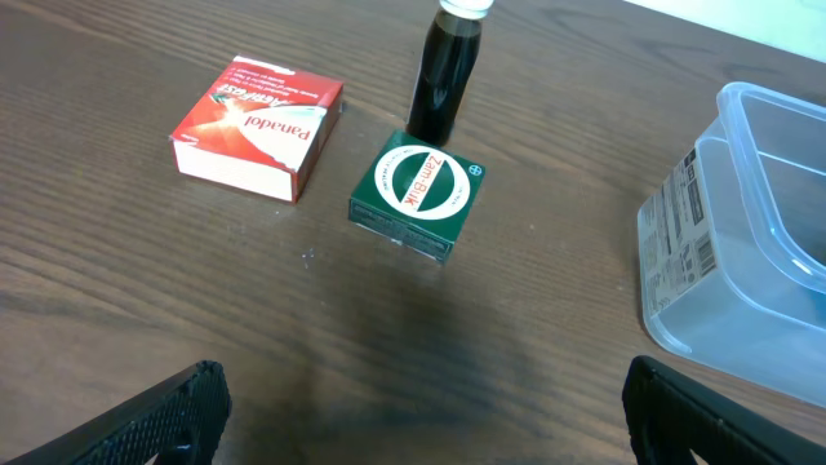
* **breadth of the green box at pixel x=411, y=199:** 62 millimeters
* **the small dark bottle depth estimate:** 234 millimeters
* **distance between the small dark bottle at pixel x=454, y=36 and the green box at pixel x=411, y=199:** 94 millimeters
